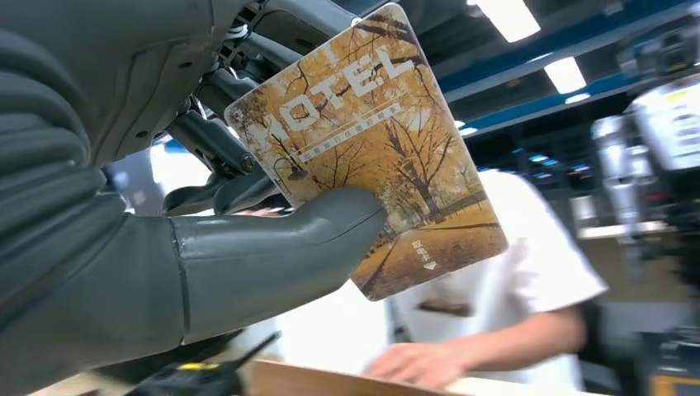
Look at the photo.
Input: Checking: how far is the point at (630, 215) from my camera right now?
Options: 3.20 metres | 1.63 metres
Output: 1.63 metres
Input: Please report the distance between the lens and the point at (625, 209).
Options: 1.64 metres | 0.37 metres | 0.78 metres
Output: 1.64 metres
